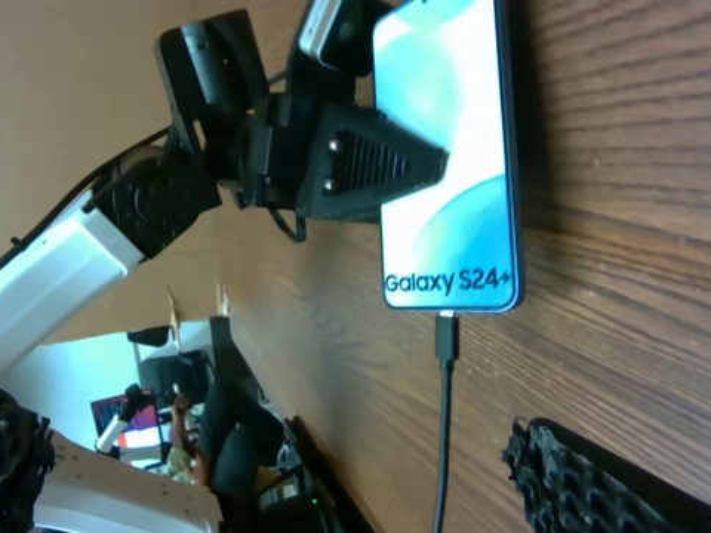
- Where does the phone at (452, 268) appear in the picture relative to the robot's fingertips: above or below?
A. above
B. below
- A. above
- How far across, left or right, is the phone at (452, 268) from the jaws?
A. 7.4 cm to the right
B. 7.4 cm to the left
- A. 7.4 cm to the right
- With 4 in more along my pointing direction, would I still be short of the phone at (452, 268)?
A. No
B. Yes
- B. Yes
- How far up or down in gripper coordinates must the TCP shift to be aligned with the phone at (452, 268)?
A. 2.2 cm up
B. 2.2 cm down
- B. 2.2 cm down
